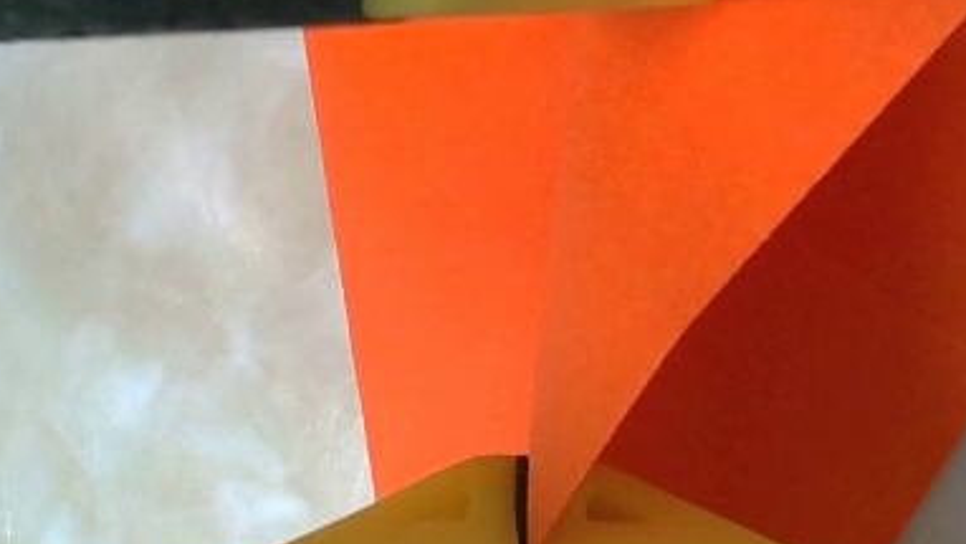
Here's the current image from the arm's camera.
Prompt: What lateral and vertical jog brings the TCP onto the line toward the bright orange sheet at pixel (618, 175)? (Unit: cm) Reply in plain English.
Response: 0.7 centimetres to the right and 3.5 centimetres up should do it.

